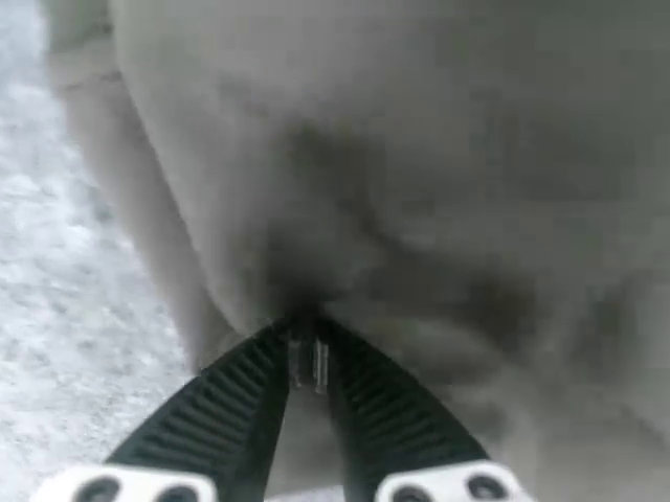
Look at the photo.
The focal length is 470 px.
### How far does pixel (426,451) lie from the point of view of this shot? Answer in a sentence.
The depth of pixel (426,451) is 8.5 centimetres.

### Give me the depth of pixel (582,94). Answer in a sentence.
The camera sees pixel (582,94) at a depth of 9.8 centimetres.

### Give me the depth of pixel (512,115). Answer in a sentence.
The camera is separated from pixel (512,115) by 10.0 centimetres.

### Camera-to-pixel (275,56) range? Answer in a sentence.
The distance between the lens and pixel (275,56) is 9.7 centimetres.

